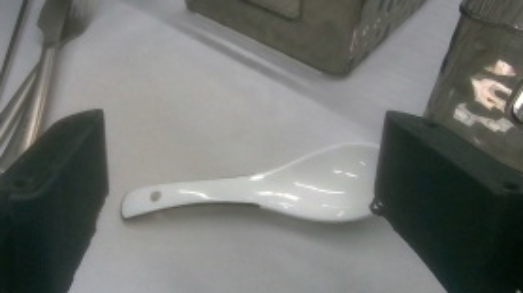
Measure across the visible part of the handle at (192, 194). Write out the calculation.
Physical size ≈ 6.5 cm
Opposite edges: (123, 203), (250, 187)
Apparent size = √((250 − 123)² + (203 − 187)²) = 128 px
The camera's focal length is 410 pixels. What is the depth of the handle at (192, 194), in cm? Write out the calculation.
Distance = focal length × physical size / apparent size = 410 × 6.5 / 128 = 20.8 cm
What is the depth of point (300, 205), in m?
0.204
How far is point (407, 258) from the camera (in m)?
0.182
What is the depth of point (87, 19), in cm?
34.4
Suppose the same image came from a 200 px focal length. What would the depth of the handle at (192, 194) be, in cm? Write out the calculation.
Distance = focal length × physical size / apparent size = 200 × 6.5 / 128 = 10.2 cm
